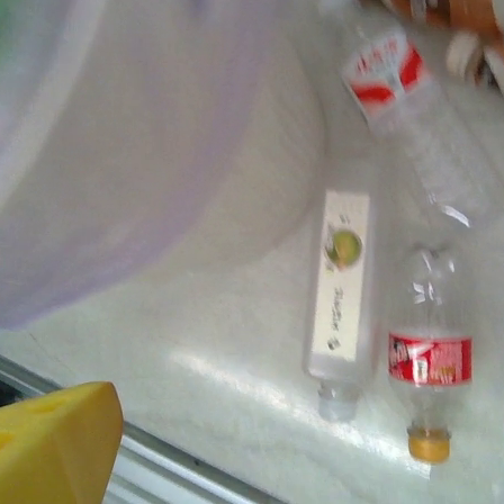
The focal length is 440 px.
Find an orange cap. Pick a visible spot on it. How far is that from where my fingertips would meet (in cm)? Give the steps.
Where the fingertips would meet: at (313, 404), depth ≈ 9.3 cm
Orange cap: at (429, 447), depth ≈ 31.9 cm
Forward = object depth − fingertip depth = 31.9 − 9.3 = 22.6 cm
Right of the fingertips ≈ 8.8 cm
Down from the fingertips ≈ 11.7 cm
Distance = √(forward² + right² + down²) = √(22.6² + 8.8² + 11.7²) = 26.9 cm
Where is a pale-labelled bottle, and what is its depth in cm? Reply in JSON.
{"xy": [339, 282], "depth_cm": 32.8}
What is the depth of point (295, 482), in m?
0.388
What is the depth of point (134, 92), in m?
0.125
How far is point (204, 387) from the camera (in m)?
0.415
